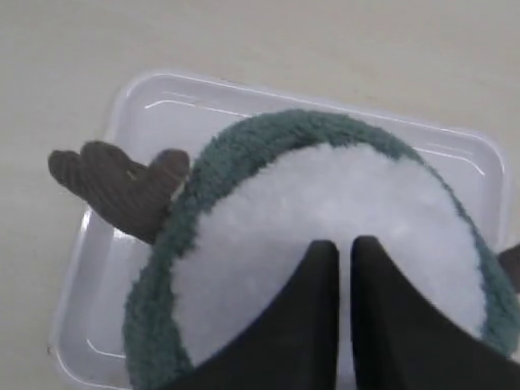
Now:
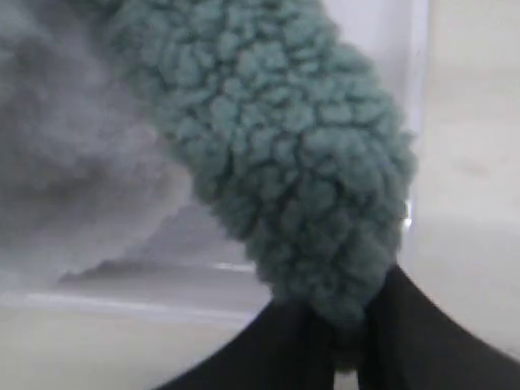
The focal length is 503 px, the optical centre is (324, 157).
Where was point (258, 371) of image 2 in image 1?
on the gripper
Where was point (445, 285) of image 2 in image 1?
out of view
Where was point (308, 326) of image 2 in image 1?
on the gripper
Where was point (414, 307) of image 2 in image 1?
on the gripper
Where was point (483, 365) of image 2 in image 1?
on the gripper
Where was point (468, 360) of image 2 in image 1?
on the gripper
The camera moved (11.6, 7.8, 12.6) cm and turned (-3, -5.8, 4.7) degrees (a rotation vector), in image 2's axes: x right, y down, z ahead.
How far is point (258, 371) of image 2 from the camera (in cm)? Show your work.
Match in image 1: it moves with the camera, so can't triangulate
Depth ≈ 6.4 cm
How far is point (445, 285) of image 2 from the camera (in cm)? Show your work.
Match in image 1: out of view, so can't triangulate
Depth ≈ 18.9 cm
